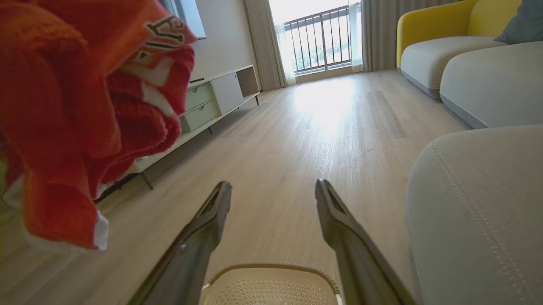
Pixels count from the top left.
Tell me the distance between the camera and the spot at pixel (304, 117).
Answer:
Approx. 180.4 centimetres.
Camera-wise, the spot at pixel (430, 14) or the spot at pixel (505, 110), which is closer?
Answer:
The spot at pixel (505, 110).
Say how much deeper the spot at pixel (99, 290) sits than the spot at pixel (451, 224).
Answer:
Approx. 40.9 centimetres.
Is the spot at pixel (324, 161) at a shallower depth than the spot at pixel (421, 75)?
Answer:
Yes.
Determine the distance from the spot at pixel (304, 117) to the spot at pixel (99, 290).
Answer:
Approx. 161.0 centimetres.
